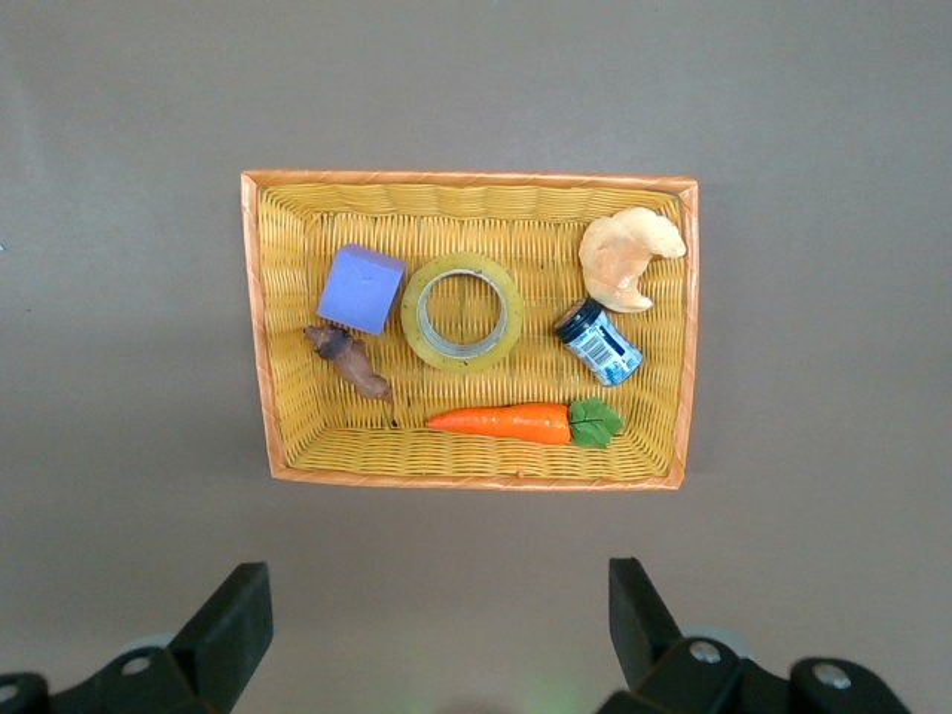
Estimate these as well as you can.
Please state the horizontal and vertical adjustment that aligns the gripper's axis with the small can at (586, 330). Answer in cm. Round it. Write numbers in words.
Right by eleven centimetres; up by four centimetres
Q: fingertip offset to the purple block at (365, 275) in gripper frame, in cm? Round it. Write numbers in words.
Left by nine centimetres; up by nine centimetres; forward by thirty-six centimetres
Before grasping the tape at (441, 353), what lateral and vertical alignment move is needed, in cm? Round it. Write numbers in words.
Left by two centimetres; up by two centimetres
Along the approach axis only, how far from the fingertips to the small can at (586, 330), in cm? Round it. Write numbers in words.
Thirty-eight centimetres
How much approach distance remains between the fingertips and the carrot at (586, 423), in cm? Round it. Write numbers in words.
Thirty-nine centimetres
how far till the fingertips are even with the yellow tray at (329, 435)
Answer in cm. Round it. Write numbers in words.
Forty-two centimetres
